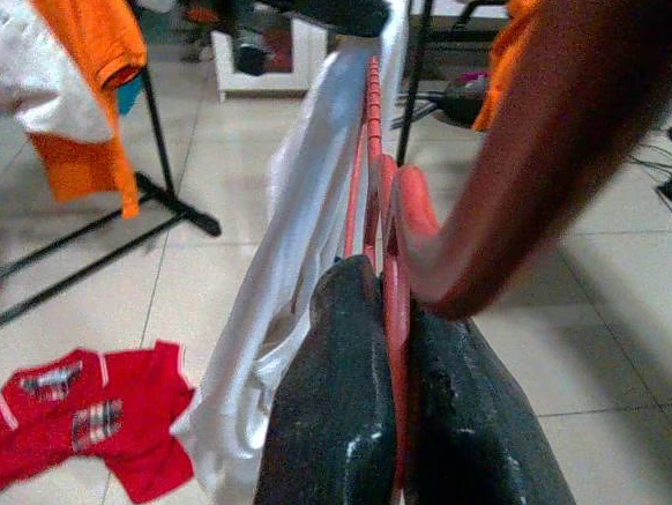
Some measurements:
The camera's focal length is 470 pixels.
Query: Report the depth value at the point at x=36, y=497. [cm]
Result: I'd estimate 79.7 cm.
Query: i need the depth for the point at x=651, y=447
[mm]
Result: 849 mm from the camera.
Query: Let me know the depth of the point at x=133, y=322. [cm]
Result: I'd say 103.5 cm.
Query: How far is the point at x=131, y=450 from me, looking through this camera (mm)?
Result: Estimated at 826 mm.
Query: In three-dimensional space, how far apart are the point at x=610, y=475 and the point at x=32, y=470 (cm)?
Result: Around 99.9 cm, point to point.
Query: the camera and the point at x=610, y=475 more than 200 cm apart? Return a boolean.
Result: False
